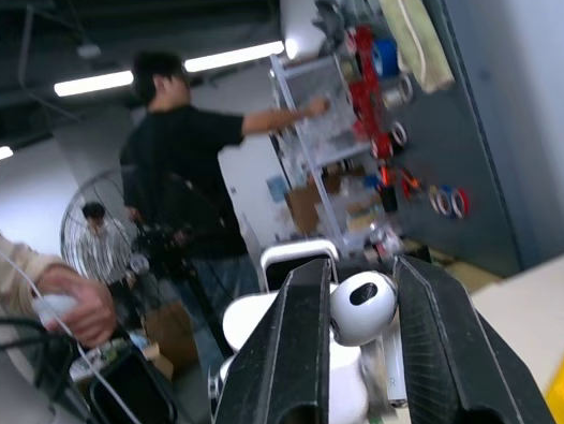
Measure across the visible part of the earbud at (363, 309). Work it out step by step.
Physical size ≈ 1.5 cm
Edge pixels: (359, 274), (368, 342)
Size in pixels = √((368 − 359)² + (342 − 274)²) = 69 px
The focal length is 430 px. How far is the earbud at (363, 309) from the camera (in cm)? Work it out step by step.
Distance = focal length × physical size ÷ size in pixels = 430 × 1.5 ÷ 69 = 9.3 cm
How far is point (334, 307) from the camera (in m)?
0.094
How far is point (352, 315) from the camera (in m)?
0.093
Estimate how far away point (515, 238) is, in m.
1.026
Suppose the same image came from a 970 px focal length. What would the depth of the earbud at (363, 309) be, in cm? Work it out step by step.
Distance = focal length × physical size ÷ size in pixels = 970 × 1.5 ÷ 69 = 21.1 cm
